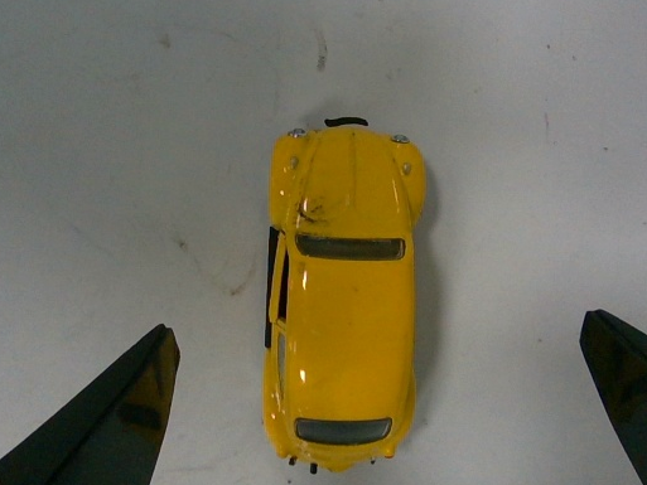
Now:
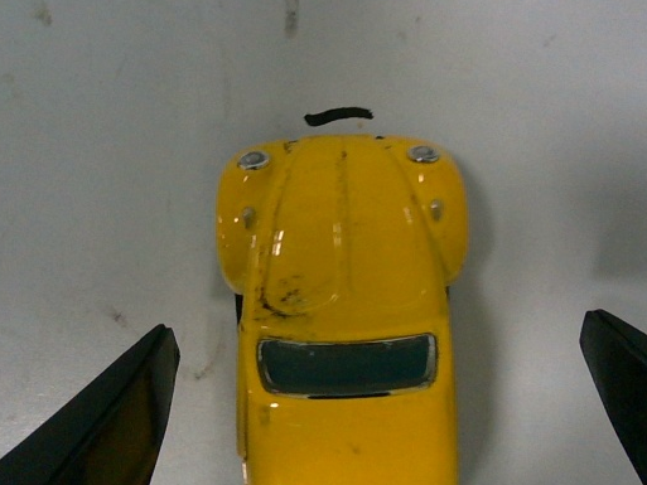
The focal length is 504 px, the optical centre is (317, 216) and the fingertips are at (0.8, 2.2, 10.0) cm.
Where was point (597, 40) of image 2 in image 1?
[506, 92]
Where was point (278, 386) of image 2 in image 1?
[309, 253]
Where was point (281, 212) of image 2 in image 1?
[315, 160]
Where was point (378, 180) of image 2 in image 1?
[374, 147]
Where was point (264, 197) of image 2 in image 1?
[304, 152]
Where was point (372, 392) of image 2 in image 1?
[366, 259]
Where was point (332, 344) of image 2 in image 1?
[341, 239]
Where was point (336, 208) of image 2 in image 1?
[348, 160]
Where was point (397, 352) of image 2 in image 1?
[381, 244]
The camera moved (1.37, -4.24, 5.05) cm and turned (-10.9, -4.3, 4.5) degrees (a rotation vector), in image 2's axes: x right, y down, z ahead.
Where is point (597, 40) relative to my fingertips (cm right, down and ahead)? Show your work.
In image 1: (506, 92)
Lens distortion: small
Corrected for the turn = (506, 92) rotated by (10.9, 4.3, -4.5) degrees = (551, -40)
Shift in y = -40 − 40 = -80 px
Pixels from centre = -40 − 216 = -256 px
Depth = (focal length × move down − pixels from centre × move ahead) / shift = (504 × (-4.24) − (-256) × 5.05) / (-80) = (-2136.96 − (-1292.8)) / (-80) = -844.16 / (-80) = 10.6 cm
Right of the camera = (x − centre x) × depth / focal length = (597 − 317) × 10.6 / 504 = 5.9 cm
Down from the camera = (y − centre y) × depth / focal length = (40 − 216) × 10.6 / 504 = -3.7 cm
Offset = (right, down, depth) − fingertips = (5.9, -3.7, 10.6) − (0.8, 2.2, 10.0) = (5.1, -5.9, 0.6) cm
Is that point where the fingertips would close? no
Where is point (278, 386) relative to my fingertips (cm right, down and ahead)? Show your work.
In image 1: (309, 253)
Lens distortion: small
Corrected for the turn = (309, 253) rotated by (10.9, 4.3, -4.5) degrees = (346, 156)
Shift in y = 156 − 386 = -230 px
Pixels from centre = 156 − 216 = -60 px
Depth = (focal length × move down − pixels from centre × move ahead) / shift = (504 × (-4.24) − (-60) × 5.05) / (-230) = (-2136.96 − (-303)) / (-230) = -1833.96 / (-230) = 8.0 cm
Right of the camera = (x − centre x) × depth / focal length = (278 − 317) × 8.0 / 504 = -0.6 cm
Down from the camera = (y − centre y) × depth / focal length = (386 − 216) × 8.0 / 504 = 2.7 cm
Offset = (right, down, depth) − fingertips = (-0.6, 2.7, 8.0) − (0.8, 2.2, 10.0) = (-1.4, 0.5, -2.0) cm
Is that point where the fingertips would close? yes
